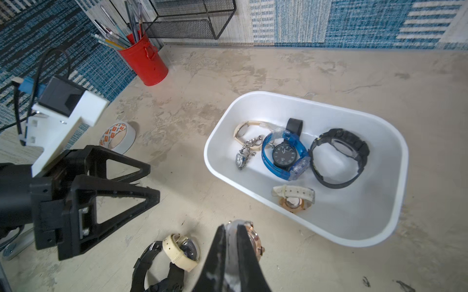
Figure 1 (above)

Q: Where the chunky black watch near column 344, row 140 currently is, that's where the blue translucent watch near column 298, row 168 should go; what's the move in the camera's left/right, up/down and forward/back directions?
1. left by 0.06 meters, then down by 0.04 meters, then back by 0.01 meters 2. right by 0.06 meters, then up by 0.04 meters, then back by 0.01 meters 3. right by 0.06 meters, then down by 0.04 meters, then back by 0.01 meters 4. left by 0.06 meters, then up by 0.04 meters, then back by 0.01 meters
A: 2. right by 0.06 meters, then up by 0.04 meters, then back by 0.01 meters
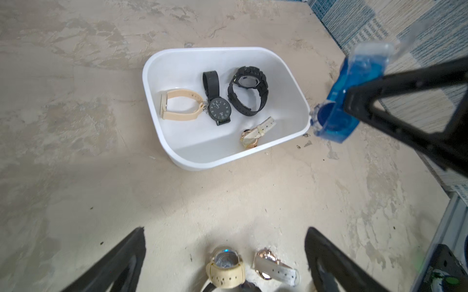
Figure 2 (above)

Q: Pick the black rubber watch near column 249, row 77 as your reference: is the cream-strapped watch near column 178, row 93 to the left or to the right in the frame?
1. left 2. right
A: 1. left
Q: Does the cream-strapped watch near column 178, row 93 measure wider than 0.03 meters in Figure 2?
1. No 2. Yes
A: 2. Yes
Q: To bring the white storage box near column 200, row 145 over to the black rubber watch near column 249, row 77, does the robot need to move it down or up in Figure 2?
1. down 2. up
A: 2. up
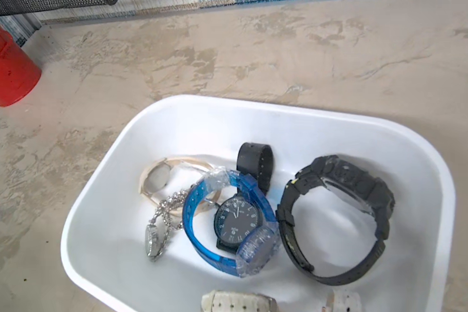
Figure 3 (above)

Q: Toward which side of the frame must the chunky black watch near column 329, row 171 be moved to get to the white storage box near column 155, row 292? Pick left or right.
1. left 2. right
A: 1. left
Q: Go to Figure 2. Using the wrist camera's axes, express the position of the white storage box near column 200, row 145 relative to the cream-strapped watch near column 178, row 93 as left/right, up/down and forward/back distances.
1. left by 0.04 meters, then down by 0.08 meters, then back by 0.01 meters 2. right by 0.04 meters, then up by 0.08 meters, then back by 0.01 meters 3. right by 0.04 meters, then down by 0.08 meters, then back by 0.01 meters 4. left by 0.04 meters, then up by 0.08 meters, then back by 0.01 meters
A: 3. right by 0.04 meters, then down by 0.08 meters, then back by 0.01 meters
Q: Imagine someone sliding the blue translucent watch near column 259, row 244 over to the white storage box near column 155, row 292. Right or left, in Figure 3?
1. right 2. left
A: 2. left
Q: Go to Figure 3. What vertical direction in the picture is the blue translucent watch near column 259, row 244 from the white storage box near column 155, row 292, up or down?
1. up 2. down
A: 1. up
